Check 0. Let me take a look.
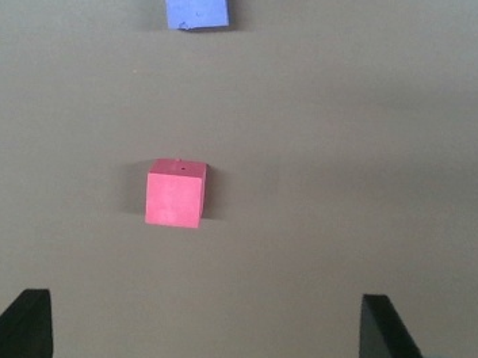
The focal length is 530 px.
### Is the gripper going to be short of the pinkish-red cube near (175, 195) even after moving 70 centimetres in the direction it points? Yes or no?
No

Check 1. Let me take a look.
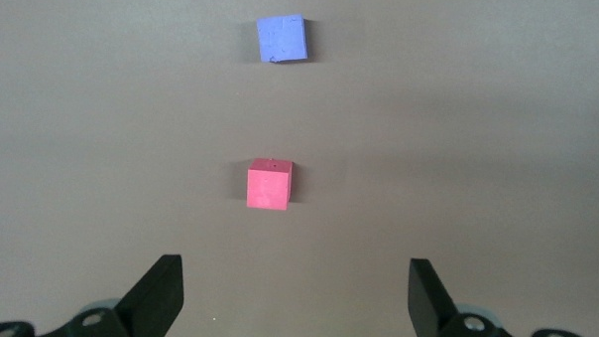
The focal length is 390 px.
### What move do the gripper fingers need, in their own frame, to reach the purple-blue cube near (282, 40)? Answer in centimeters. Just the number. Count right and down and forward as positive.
-4.3, -15.8, +37.5

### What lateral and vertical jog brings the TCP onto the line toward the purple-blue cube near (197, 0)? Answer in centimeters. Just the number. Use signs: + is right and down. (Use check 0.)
-3.4, -15.6

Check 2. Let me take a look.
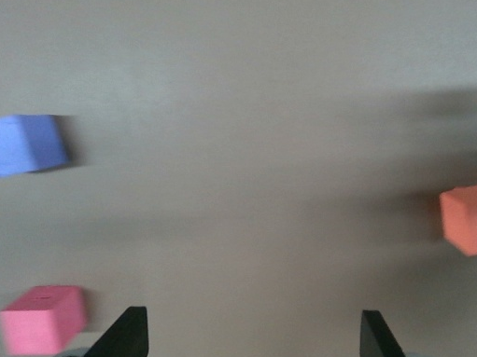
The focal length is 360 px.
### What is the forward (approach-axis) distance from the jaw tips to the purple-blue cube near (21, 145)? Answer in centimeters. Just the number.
21.8

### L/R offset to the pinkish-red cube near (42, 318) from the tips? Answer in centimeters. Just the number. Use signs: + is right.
-26.5

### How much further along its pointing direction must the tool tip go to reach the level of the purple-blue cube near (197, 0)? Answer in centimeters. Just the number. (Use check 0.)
38.8

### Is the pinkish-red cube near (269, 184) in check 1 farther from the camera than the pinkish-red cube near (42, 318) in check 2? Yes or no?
Yes

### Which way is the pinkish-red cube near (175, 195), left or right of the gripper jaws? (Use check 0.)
left

